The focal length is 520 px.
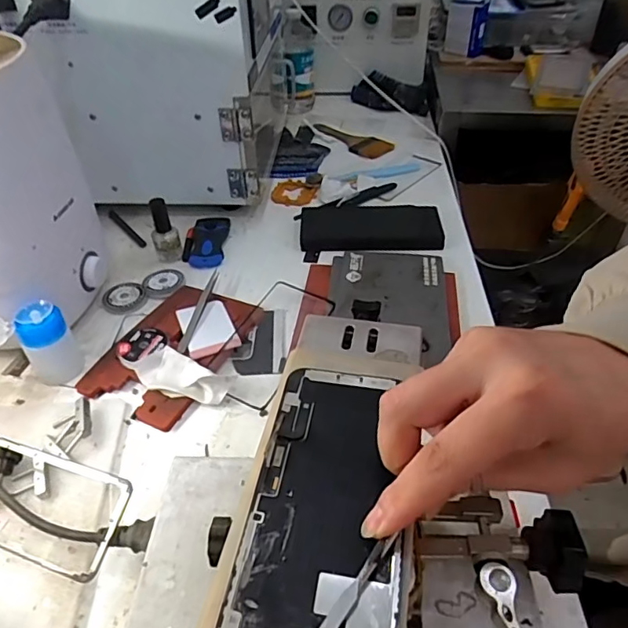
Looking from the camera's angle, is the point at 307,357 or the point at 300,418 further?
the point at 307,357

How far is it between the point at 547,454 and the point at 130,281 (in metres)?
0.51

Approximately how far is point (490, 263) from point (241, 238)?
57.0 centimetres

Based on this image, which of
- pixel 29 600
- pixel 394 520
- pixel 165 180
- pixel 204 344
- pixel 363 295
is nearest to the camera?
pixel 394 520

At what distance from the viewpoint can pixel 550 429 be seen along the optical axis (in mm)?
205

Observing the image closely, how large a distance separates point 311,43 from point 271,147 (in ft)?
0.79

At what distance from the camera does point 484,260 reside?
3.353ft

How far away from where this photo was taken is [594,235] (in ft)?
3.07

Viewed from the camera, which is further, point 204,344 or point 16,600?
point 204,344

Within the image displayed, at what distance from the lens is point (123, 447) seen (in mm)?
441

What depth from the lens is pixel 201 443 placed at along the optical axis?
17.46 inches

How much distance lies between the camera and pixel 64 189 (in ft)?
1.63

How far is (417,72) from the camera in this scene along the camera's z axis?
980 mm

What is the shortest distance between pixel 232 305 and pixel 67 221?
0.18 meters

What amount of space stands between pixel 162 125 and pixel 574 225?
28.10 inches

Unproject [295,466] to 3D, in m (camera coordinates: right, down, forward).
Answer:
(-0.009, 0.074, 0.251)

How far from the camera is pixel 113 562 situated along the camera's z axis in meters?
0.37

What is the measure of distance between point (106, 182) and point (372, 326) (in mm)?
499

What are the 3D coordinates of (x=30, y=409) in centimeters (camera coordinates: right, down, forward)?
(-25.4, 8.5, 46.8)

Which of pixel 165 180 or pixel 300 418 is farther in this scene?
pixel 165 180

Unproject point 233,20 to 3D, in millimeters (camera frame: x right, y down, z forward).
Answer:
(-84, -307, 542)

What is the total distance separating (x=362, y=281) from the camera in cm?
58.0

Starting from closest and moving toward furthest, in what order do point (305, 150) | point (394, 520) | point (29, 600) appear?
point (394, 520) → point (29, 600) → point (305, 150)
